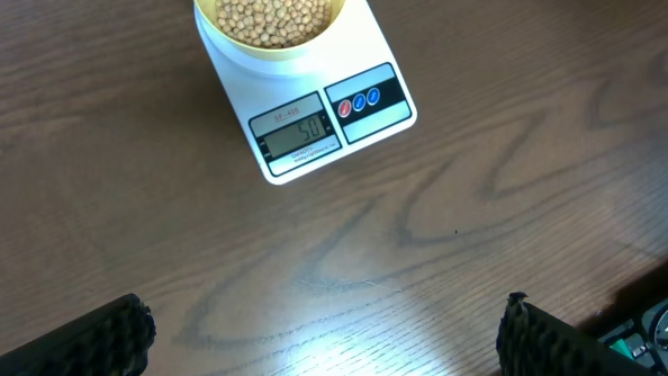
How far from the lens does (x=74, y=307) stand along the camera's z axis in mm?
300

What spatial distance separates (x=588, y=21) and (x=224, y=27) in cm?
37.6

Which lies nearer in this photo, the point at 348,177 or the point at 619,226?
the point at 348,177

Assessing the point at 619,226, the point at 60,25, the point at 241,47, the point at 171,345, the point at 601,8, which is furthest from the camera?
the point at 601,8

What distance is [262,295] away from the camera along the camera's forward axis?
0.319 metres

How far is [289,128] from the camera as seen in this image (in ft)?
1.050

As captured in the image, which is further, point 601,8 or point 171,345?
point 601,8

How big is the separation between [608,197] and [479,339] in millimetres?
197

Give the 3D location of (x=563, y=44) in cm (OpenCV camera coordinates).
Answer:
(24.1, -15.0, 38.5)

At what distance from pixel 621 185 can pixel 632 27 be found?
17.4 cm

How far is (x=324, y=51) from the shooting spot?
12.64 inches

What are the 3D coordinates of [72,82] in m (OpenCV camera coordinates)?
(-0.234, -0.094, 0.322)

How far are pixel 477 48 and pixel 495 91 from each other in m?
0.047

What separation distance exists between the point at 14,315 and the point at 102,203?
0.114m

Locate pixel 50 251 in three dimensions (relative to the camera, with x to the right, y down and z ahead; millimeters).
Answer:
(-242, 54, 303)

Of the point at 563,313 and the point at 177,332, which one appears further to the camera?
the point at 563,313

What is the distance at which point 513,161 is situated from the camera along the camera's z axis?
362 millimetres

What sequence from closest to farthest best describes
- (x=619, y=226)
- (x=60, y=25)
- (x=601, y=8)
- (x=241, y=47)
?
(x=241, y=47) < (x=60, y=25) < (x=619, y=226) < (x=601, y=8)

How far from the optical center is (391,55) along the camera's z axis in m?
0.336

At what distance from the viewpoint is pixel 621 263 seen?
0.363 m

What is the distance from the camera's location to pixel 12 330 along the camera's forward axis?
29.3 cm

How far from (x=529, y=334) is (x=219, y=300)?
28.1 centimetres

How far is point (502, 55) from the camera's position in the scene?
37.5 cm
